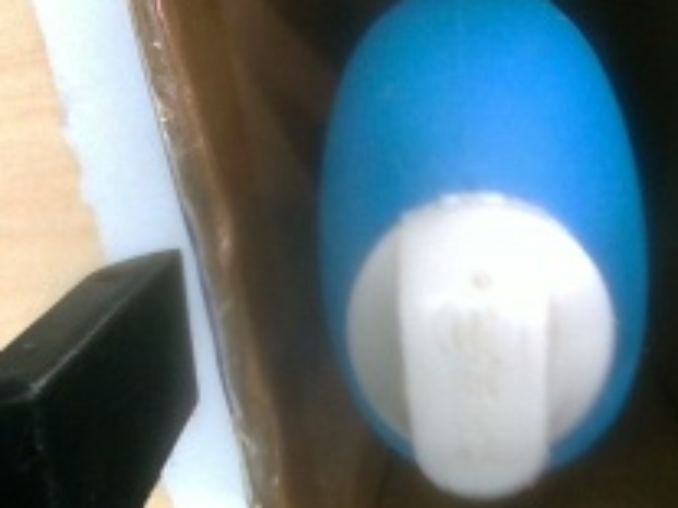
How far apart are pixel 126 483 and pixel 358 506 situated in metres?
0.092

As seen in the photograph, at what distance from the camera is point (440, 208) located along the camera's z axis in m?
0.072

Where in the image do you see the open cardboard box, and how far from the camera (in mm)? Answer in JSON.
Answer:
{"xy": [244, 254], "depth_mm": 130}

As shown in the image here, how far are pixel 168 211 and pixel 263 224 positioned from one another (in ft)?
0.584

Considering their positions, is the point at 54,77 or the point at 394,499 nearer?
the point at 394,499

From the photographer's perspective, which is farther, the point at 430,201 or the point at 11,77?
the point at 11,77

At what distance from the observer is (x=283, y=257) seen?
0.149 metres

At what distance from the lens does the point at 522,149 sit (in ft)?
0.250

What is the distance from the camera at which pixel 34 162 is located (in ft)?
1.088

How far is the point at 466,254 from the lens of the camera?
6.7 centimetres

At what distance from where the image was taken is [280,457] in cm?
13.3

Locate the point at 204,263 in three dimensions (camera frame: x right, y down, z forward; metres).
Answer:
(-0.023, 0.002, 0.125)

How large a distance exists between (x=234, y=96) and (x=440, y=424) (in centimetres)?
9.1

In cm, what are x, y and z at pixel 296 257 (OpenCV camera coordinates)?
(-0.9, 0.1, 15.6)

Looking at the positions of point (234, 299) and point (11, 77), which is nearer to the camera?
point (234, 299)

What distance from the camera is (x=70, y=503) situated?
73 mm

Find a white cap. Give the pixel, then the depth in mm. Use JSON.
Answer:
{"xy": [483, 368], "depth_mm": 65}

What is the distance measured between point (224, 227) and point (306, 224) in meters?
0.043

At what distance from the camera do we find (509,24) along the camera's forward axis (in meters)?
0.089
